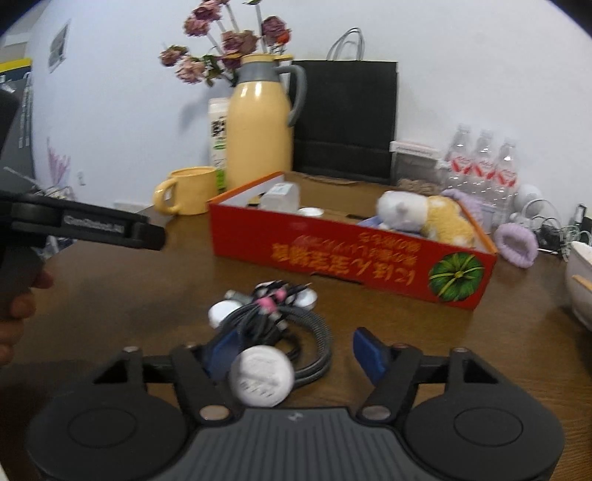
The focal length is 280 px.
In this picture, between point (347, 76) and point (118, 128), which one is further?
point (118, 128)

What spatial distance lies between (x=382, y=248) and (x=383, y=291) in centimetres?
5.1

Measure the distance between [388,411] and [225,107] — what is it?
0.69 metres

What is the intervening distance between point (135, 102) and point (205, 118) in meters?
0.42

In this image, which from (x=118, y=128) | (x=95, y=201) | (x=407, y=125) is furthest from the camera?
(x=95, y=201)

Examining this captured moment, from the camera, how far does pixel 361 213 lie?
484 mm

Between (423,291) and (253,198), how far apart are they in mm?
274

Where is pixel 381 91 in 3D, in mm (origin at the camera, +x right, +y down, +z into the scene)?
(175, -365, 467)

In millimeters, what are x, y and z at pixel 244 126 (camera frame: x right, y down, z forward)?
(-99, -265, 468)

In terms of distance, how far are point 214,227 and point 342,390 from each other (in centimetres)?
23.9

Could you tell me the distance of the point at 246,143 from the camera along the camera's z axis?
0.48 metres

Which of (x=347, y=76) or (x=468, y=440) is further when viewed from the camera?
(x=347, y=76)

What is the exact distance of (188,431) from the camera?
0.159ft

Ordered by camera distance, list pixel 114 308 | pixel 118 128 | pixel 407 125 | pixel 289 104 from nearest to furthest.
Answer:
pixel 114 308, pixel 289 104, pixel 407 125, pixel 118 128

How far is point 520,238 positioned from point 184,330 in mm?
508

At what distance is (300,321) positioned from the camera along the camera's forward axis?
0.23 meters

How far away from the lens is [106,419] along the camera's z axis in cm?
4.4

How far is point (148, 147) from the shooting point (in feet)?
3.00

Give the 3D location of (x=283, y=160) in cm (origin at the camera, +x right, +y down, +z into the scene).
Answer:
(-2.7, -21.1, 52.0)

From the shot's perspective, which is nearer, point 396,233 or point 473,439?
point 473,439

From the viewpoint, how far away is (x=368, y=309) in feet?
0.86

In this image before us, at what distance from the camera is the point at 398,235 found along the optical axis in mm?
250

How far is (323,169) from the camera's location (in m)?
0.60
